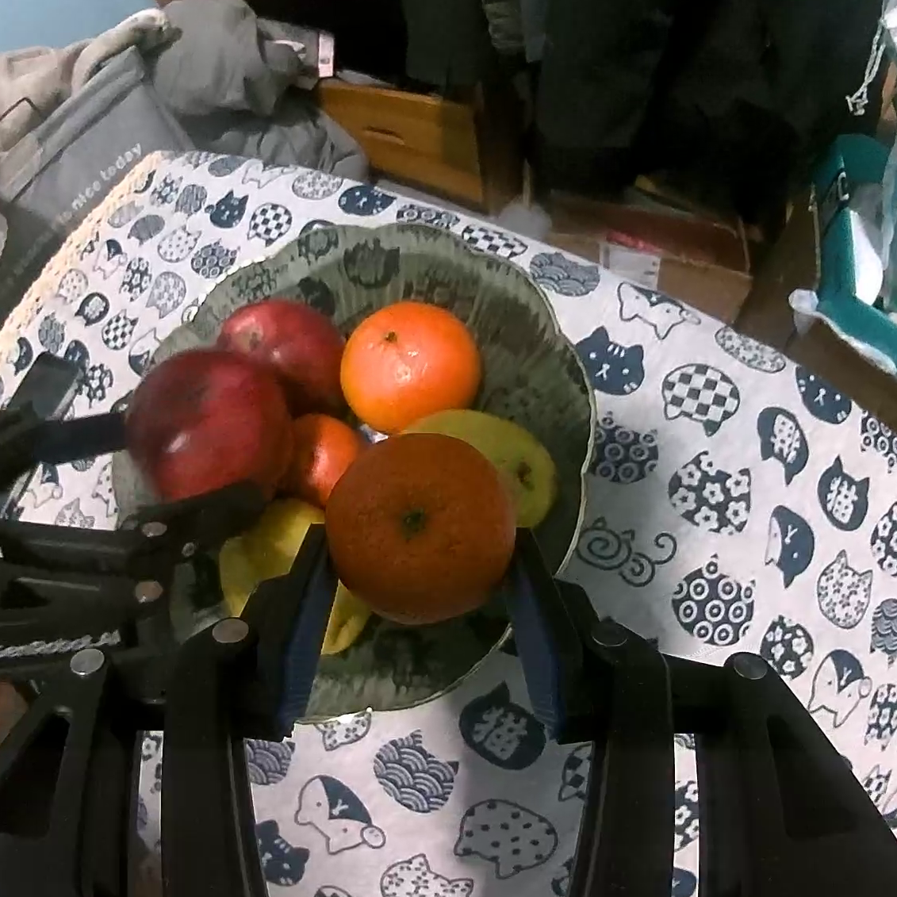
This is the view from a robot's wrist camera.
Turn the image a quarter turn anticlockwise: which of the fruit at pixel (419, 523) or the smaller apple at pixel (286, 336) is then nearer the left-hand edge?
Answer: The smaller apple.
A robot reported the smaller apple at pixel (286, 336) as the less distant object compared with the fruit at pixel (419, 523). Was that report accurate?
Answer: No.
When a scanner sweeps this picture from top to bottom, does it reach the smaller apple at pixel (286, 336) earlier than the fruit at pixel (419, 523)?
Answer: Yes.
